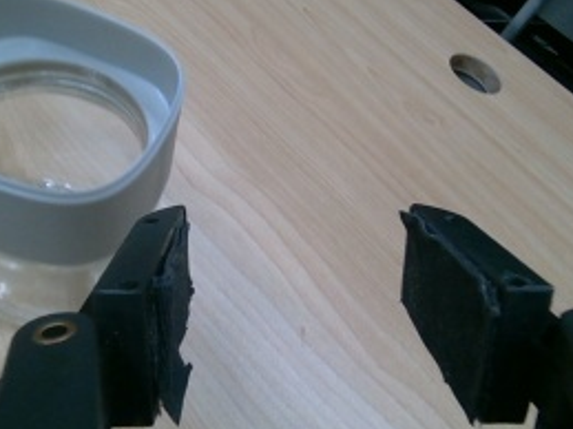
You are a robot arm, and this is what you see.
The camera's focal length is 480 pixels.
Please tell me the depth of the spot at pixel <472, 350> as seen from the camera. 8.0 centimetres
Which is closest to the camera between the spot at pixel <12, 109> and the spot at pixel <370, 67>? the spot at pixel <12, 109>
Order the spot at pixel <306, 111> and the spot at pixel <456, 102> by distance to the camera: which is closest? the spot at pixel <306, 111>
